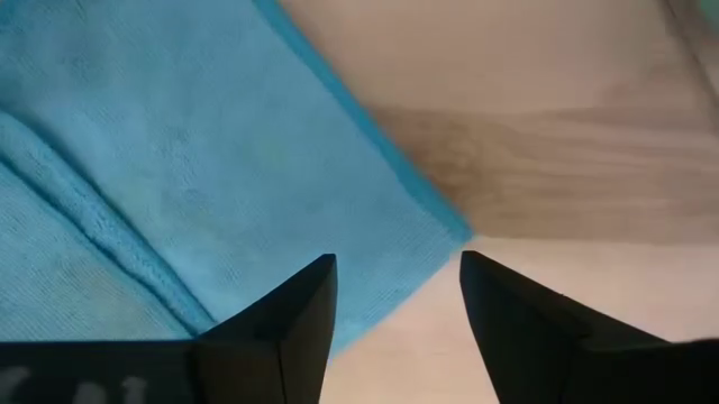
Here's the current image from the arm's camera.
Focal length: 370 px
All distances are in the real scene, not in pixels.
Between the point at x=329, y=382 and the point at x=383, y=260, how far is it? 6.3 cm
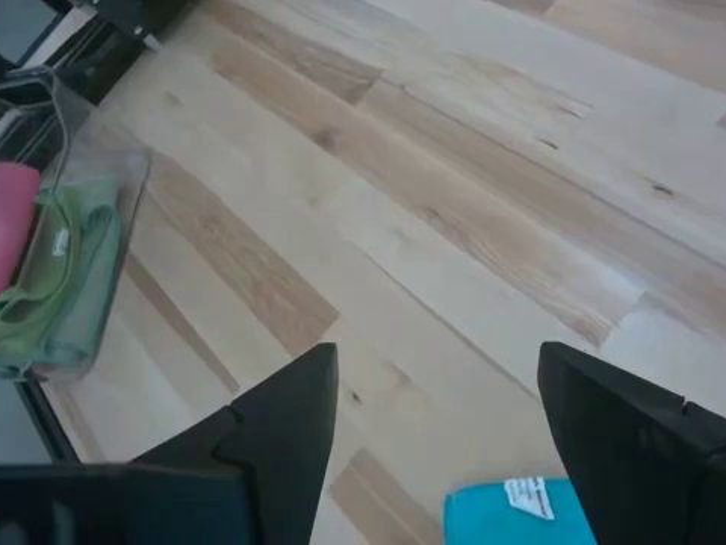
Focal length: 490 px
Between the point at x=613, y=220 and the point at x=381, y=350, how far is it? 16.9 cm
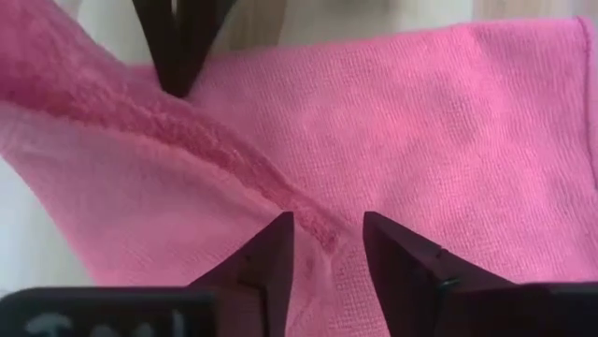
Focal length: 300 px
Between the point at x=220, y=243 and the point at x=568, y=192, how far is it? 15.9 cm
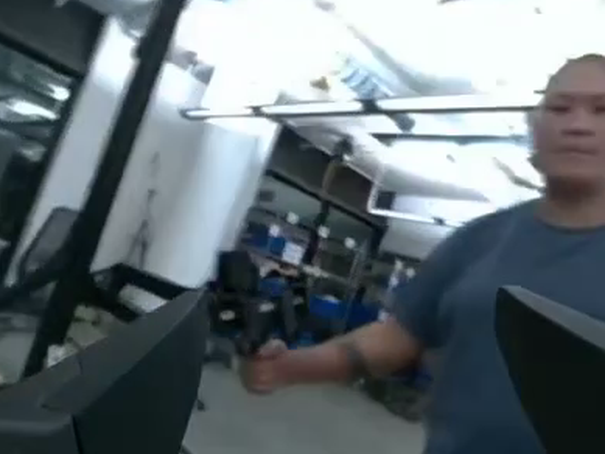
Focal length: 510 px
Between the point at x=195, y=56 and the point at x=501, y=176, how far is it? 343.8 cm
